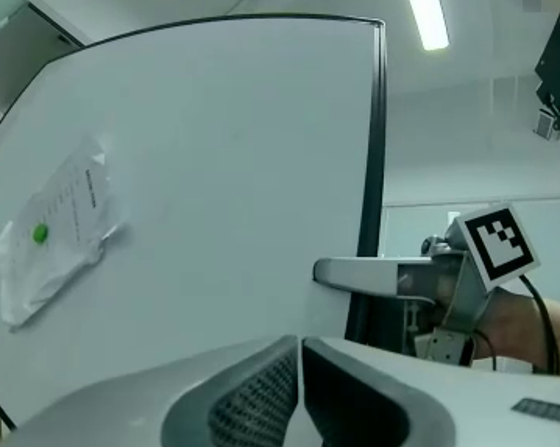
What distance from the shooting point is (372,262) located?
17.8 centimetres

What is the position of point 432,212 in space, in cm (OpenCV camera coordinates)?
(146.6, -10.3, 199.3)

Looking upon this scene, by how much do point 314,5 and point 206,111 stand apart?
2.369m

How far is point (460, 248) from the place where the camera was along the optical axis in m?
0.155

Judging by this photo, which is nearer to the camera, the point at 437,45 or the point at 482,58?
the point at 437,45

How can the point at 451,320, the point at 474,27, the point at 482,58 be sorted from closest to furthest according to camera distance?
the point at 451,320 < the point at 474,27 < the point at 482,58

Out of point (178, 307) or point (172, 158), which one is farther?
point (172, 158)

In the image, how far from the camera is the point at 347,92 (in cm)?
25.4

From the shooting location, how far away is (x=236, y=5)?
1.795 metres

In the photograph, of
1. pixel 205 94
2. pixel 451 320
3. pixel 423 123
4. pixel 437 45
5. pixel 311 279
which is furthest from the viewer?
pixel 423 123

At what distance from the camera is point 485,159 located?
1.776 meters

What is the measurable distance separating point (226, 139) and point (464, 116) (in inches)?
113.70

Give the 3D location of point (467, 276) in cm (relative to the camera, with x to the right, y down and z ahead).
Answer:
(13.7, 4.0, 14.1)

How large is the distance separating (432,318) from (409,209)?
231.4 cm

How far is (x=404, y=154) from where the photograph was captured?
231.2 centimetres

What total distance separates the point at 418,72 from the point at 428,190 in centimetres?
130.2

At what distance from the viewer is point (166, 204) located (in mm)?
247

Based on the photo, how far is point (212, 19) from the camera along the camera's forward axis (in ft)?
1.342

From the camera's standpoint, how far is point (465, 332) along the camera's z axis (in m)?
0.140

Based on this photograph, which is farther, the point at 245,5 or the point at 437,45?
the point at 245,5

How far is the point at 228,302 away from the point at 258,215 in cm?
8.7

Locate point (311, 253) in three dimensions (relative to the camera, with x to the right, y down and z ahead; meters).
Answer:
(0.029, 0.028, 0.215)

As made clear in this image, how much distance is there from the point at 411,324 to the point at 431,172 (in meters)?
2.474
